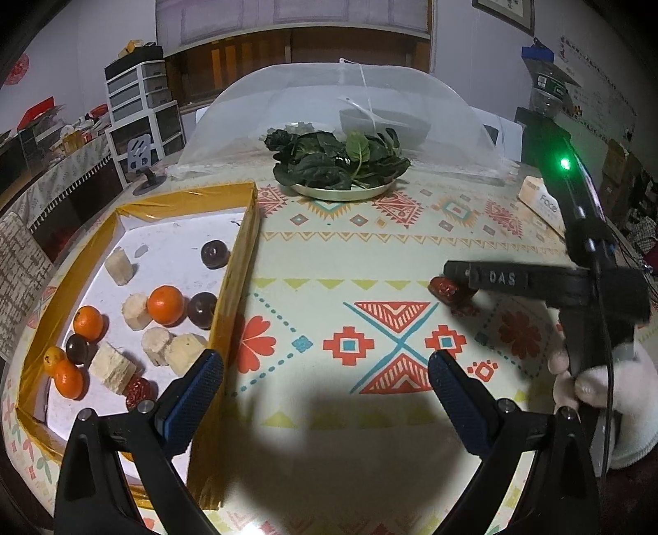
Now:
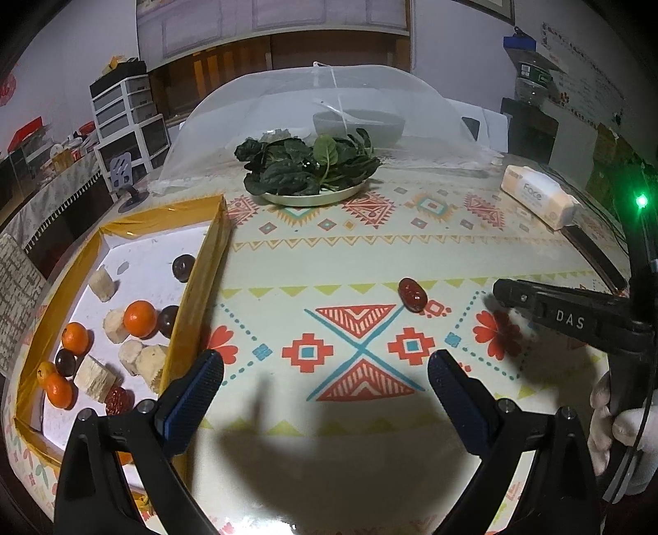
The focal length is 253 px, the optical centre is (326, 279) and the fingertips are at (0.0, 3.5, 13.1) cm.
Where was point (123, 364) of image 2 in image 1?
[147, 352]
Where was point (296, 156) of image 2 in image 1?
[330, 150]
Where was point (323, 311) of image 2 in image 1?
[362, 305]
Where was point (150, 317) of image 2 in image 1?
[178, 304]
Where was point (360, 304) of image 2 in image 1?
[397, 300]
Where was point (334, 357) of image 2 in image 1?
[375, 350]
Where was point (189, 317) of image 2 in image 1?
[227, 306]
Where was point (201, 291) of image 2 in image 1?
[237, 279]
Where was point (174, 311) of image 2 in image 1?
[208, 299]
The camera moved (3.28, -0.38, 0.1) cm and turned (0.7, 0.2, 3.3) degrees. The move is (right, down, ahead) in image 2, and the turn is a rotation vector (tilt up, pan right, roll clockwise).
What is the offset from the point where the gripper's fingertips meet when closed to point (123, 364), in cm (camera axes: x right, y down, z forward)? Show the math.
Match in image 1: (147, 352)
Lens distortion: too large to triangulate
Estimated depth ≈ 14.9 cm
Right of the camera ≈ -16.6 cm
Down from the camera ≈ 7.0 cm
From the fingertips = (right, down, depth) − fingertips = (-16.6, 7.0, 14.9) − (0.0, 3.5, 13.1) = (-16.6, 3.5, 1.8) cm
If I closed now, would that point be between the fingertips? no
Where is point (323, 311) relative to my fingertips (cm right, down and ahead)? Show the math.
Match in image 1: (362, 305)
Lens distortion: small
Corrected for the turn = (362, 305) rotated by (-0.7, -0.2, -3.3) degrees = (363, 306)
Shift in x = 363 − 323 = 40 px
Pixels from centre = 363 − 326 = 37 px
Depth = (focal length × move right − pixels from centre × move ahead) / shift = (253 × 3.28 − 37 × 0.1) / 40 = (829.84 − 3.7) / 40 = 826.14 / 40 = 20.7 cm
Right of the camera = (x − centre x) × depth / focal length = (323 − 326) × 20.7 / 253 = -0.2 cm
Down from the camera = (y − centre y) × depth / focal length = (311 − 279) × 20.7 / 253 = 2.6 cm
From the fingertips = (right, down, depth) − fingertips = (-0.2, 2.6, 20.7) − (0.0, 3.5, 13.1) = (-0.2, -0.9, 7.6) cm
If I closed now, would that point be between the fingertips? no
